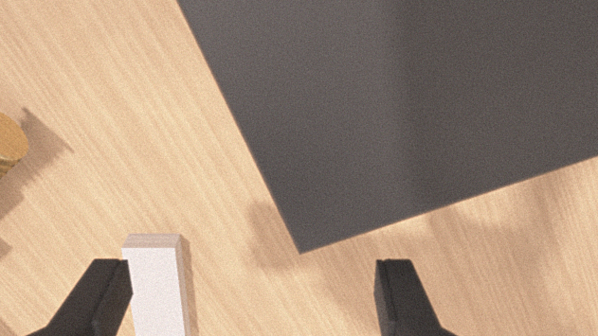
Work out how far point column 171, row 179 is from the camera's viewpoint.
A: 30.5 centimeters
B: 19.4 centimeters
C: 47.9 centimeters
B
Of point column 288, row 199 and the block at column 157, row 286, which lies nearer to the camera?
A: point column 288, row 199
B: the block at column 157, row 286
A
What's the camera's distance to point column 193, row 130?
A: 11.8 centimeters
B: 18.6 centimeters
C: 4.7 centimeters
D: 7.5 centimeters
B
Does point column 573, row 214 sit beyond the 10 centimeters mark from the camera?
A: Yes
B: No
A
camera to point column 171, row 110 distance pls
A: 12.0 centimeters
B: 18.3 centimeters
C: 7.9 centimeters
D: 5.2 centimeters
B
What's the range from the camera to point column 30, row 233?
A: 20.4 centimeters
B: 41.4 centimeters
A
